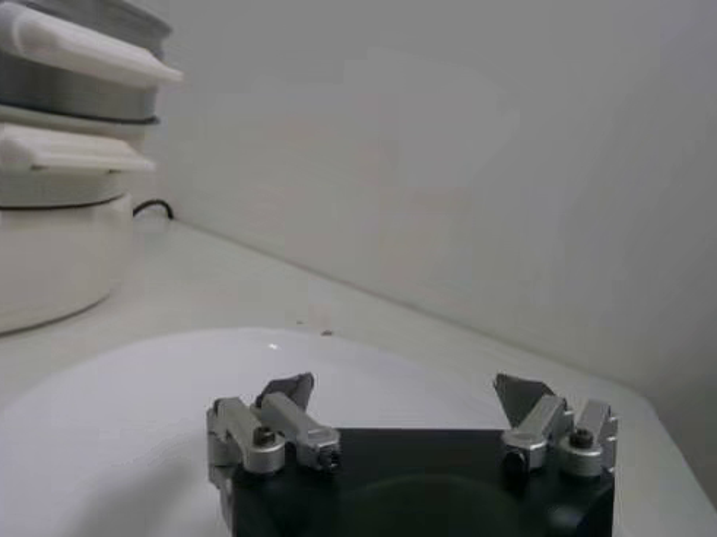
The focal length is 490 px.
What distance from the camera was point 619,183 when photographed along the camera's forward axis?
0.505 meters

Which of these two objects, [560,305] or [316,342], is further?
[560,305]

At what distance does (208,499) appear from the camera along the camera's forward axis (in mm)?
227

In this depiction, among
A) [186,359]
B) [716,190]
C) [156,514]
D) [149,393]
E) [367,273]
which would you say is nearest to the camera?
[156,514]

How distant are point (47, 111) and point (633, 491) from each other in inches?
18.12

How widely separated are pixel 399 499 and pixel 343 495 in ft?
0.050

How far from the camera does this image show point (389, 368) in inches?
14.76

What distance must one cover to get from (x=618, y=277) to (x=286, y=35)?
0.478 metres

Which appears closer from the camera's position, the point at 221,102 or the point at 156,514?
the point at 156,514

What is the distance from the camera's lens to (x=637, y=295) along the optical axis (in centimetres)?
52.2

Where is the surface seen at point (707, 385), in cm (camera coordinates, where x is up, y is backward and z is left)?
(-13.2, -51.9, -39.2)

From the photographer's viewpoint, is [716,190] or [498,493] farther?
[716,190]

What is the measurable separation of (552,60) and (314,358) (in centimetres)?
39.7

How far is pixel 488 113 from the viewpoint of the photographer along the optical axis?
53.1 cm

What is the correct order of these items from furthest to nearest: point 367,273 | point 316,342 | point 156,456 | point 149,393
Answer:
point 367,273, point 316,342, point 149,393, point 156,456

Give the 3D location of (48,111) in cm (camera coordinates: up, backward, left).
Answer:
(8.9, -28.2, 17.5)

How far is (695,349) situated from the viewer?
1.688 feet

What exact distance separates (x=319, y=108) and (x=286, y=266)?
19.7 centimetres

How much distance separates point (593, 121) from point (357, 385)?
37.7 cm

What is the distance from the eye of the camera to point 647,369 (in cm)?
53.5

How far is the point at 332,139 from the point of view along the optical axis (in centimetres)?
59.1

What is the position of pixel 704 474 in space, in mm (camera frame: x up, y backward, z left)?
(-242, -540, -406)

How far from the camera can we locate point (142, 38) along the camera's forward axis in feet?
1.101
